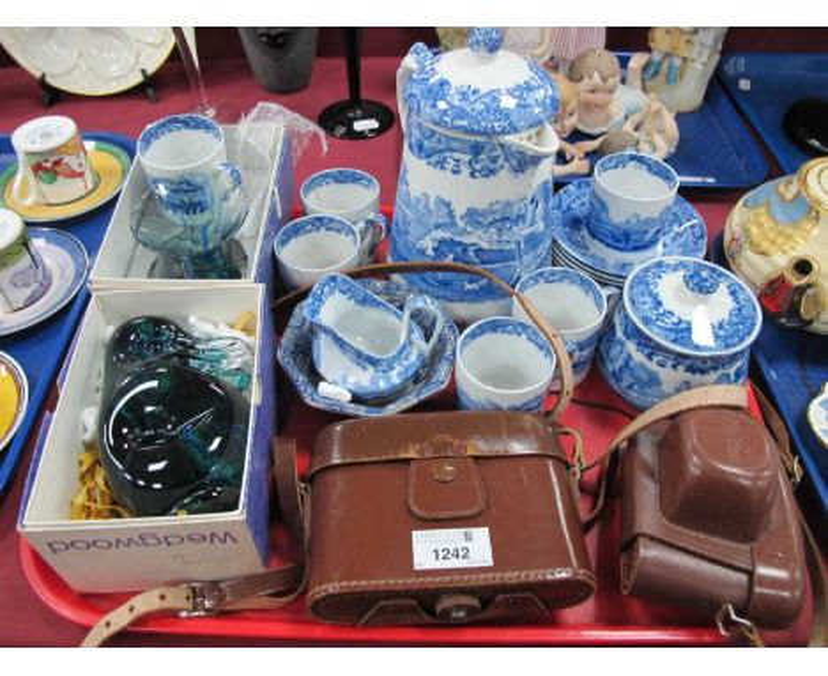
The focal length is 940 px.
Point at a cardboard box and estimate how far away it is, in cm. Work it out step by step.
Position in the image: (149, 535)
Edge pixels: (117, 588), (199, 291)
Size in the image = √((199 - 117)² + (588 - 291)²) = 308 px
Actual size ≈ 18.3 cm
Distance from the camera = focal length · actual size / size in the image = 940 · 18.3 / 308 = 55.9 cm
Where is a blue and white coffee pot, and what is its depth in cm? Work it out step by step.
Position in the image: (475, 170)
Edge pixels: (471, 319), (478, 29)
Size in the image = √((478 - 471)² + (319 - 29)²) = 290 px
Actual size ≈ 19.3 cm
Distance from the camera = focal length · actual size / size in the image = 940 · 19.3 / 290 = 62.6 cm
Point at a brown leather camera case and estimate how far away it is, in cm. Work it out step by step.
Position in the image: (443, 498)
Edge pixels: (312, 519), (577, 519)
Size in the image = 577 - 312 = 265 px
Actual size ≈ 15.6 cm
Distance from the camera = focal length · actual size / size in the image = 940 · 15.6 / 265 = 55.3 cm
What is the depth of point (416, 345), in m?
0.653
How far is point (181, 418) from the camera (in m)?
0.565
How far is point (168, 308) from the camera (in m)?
0.655
